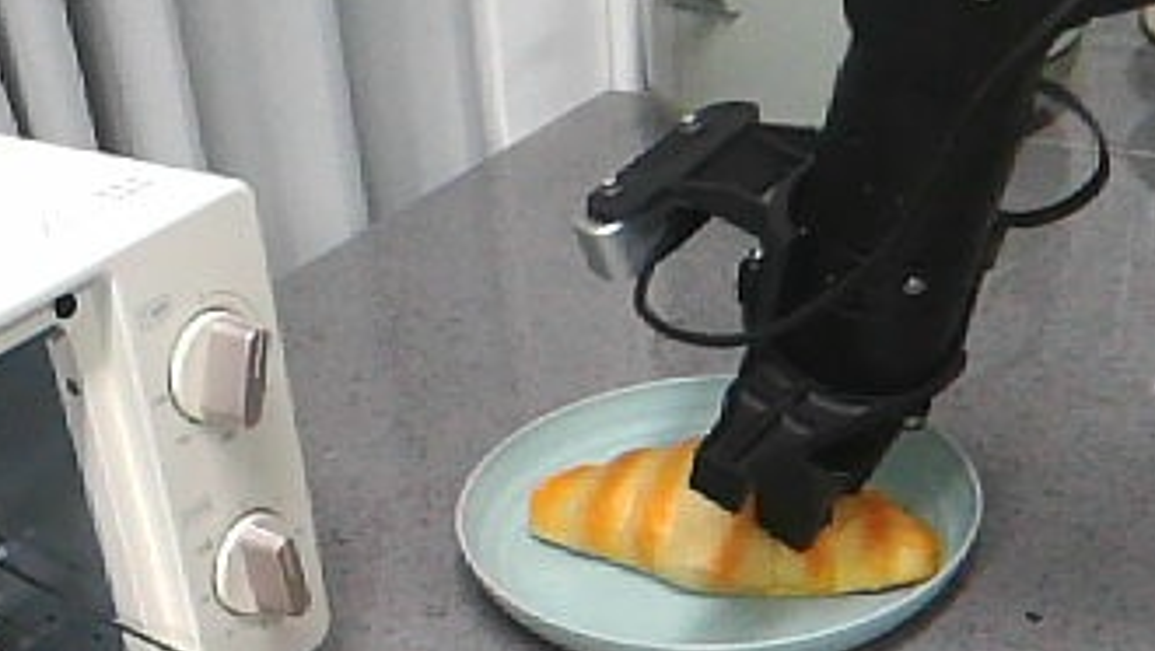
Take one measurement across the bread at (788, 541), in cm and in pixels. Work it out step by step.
Actual span ≈ 14.9 cm
Edge pixels: (549, 479), (925, 577)
Span in the image = √((925 − 549)² + (577 − 479)²) = 389 px
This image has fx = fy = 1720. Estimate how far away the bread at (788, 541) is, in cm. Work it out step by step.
Distance = focal length × actual span ÷ span in the image = 1720 × 14.9 ÷ 389 = 65.9 cm
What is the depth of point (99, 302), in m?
0.494
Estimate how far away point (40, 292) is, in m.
0.472
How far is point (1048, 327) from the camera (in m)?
0.793
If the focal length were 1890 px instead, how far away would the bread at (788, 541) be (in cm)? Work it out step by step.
Distance = focal length × actual span ÷ span in the image = 1890 × 14.9 ÷ 389 = 72.4 cm
